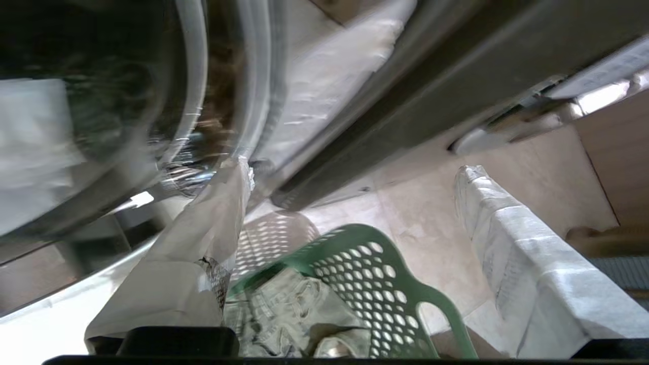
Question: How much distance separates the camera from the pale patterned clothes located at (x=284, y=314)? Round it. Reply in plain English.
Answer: The distance from the camera to the pale patterned clothes located at (x=284, y=314) is 24 inches.

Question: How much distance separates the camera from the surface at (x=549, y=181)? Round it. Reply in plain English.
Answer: The distance from the camera to the surface at (x=549, y=181) is 47 inches.

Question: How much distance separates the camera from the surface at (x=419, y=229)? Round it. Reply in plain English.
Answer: The distance from the camera to the surface at (x=419, y=229) is 35 inches.

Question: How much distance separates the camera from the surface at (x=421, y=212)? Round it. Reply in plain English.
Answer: The distance from the camera to the surface at (x=421, y=212) is 36 inches.

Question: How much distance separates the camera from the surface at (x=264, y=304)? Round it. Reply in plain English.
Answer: The distance from the camera to the surface at (x=264, y=304) is 23 inches.

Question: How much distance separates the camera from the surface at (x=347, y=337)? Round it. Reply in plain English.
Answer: The distance from the camera to the surface at (x=347, y=337) is 23 inches.

